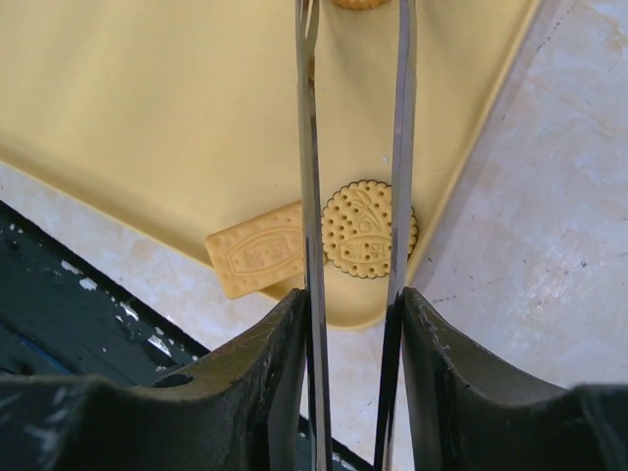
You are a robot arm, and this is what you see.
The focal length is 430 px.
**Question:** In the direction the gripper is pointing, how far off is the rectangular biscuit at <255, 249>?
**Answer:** 2.2 inches

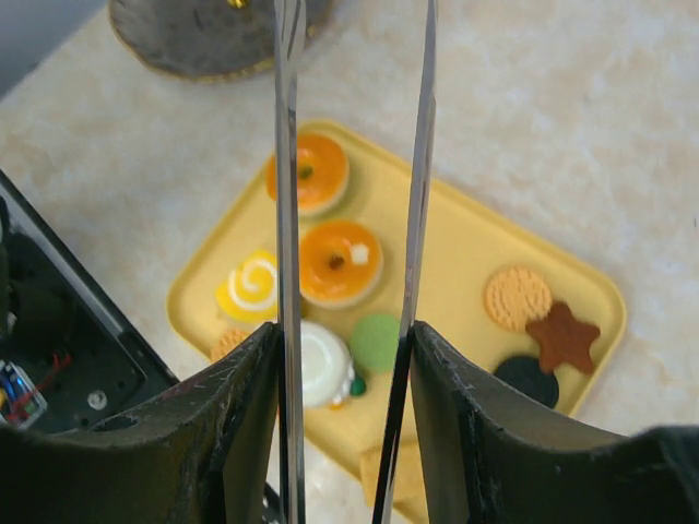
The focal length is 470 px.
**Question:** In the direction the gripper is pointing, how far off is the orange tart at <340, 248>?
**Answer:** 6.2 inches

